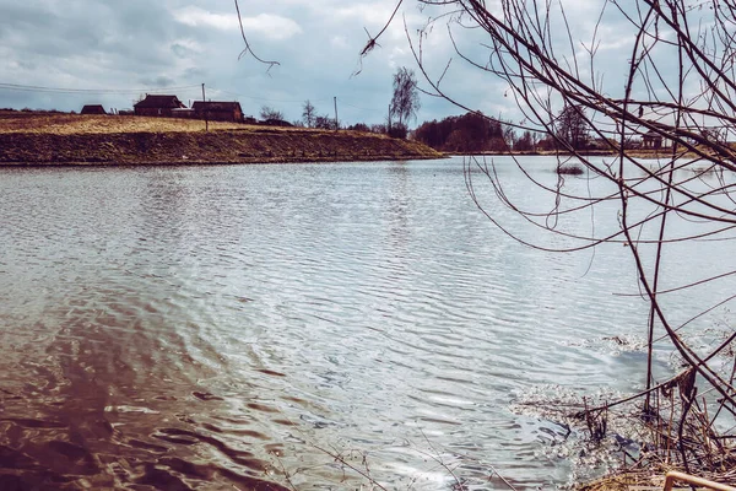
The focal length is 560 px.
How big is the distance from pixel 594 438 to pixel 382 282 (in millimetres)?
5746

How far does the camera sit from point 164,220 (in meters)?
17.9

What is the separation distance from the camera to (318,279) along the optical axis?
10422 mm

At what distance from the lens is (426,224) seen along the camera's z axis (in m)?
18.3

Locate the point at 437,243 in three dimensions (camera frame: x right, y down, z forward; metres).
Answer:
(1.82, -0.05, 14.63)

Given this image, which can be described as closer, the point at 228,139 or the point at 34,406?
the point at 34,406

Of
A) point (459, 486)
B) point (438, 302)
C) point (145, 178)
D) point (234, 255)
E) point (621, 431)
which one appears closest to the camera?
point (459, 486)

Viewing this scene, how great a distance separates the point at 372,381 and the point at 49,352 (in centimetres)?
375

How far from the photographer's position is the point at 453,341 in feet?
23.7

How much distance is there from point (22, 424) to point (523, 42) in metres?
4.99

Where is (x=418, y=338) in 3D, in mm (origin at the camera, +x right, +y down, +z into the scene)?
(674, 1226, 7363)

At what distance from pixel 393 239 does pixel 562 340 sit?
8.05m

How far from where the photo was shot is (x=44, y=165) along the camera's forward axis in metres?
49.2

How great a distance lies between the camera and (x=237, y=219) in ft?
61.1

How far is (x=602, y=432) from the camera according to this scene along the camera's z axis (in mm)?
4934

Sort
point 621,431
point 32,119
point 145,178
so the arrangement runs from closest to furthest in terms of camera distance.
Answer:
point 621,431, point 145,178, point 32,119

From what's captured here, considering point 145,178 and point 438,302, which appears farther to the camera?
point 145,178

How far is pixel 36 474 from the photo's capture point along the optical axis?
4.07 m

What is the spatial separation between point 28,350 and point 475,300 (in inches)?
250

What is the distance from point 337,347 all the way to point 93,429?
300 cm

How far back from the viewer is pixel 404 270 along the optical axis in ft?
37.2

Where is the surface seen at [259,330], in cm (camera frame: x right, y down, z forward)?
(-148, 116, 757)

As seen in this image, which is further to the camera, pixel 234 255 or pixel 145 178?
pixel 145 178
